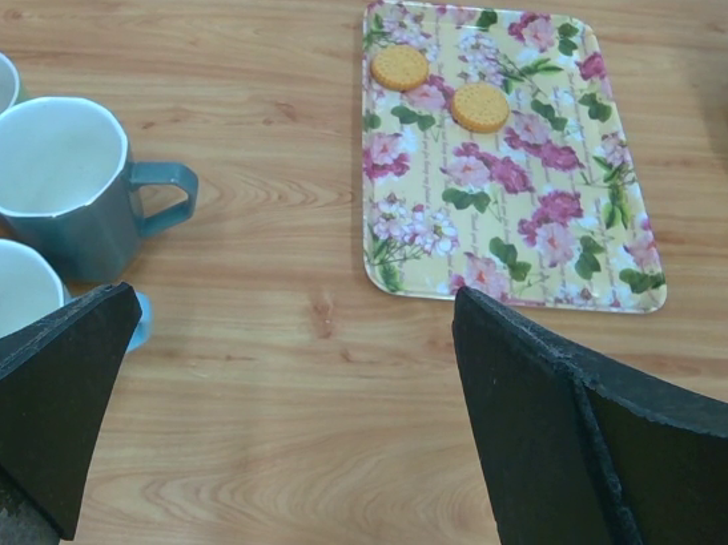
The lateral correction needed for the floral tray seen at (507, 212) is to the right.
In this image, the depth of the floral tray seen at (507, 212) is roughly 0.434 meters.
